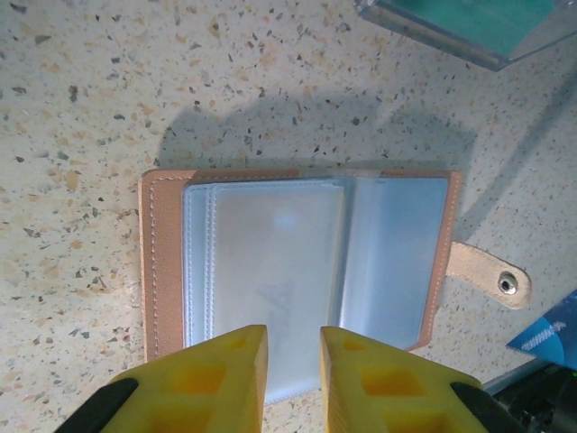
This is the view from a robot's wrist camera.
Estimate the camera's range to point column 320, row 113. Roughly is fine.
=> Roughly 14 cm.
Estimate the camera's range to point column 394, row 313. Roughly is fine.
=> Roughly 18 cm.
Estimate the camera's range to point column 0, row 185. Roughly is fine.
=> Roughly 9 cm.
